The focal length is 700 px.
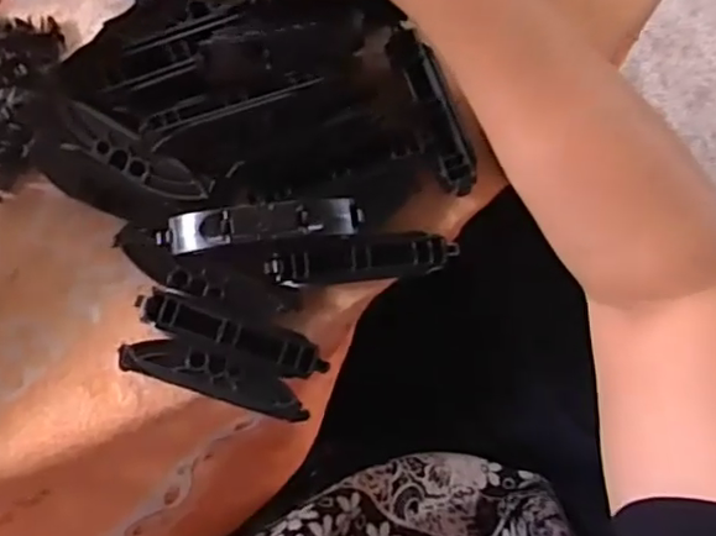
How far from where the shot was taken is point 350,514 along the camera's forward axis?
1.169 ft

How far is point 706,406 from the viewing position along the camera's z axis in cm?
31.0

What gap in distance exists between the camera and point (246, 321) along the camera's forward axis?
294 mm

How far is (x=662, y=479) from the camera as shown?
0.309 metres

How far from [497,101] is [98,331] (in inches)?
7.70

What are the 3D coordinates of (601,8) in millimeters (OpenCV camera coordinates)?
(114, -122, 333)

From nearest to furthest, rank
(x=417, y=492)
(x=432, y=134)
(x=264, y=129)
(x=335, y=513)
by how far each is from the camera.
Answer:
(x=264, y=129), (x=432, y=134), (x=335, y=513), (x=417, y=492)

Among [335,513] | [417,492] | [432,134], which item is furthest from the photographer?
[417,492]

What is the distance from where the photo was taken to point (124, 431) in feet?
0.969

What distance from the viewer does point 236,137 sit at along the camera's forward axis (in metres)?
0.277

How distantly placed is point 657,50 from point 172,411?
40.65 inches

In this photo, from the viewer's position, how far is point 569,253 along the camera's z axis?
1.109 feet

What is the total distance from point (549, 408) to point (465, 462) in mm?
121

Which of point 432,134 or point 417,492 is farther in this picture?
point 417,492

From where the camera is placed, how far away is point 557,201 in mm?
324

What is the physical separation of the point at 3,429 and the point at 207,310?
9.6 cm

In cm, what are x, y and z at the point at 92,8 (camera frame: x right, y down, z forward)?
(-12.0, -11.8, 31.2)

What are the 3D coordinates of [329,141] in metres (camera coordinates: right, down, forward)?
(-0.012, -0.054, 0.301)

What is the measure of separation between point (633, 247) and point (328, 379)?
0.216 m

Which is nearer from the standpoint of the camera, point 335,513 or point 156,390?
point 156,390

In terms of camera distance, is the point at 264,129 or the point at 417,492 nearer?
the point at 264,129

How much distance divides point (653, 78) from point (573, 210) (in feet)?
2.901

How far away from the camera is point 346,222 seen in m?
0.292
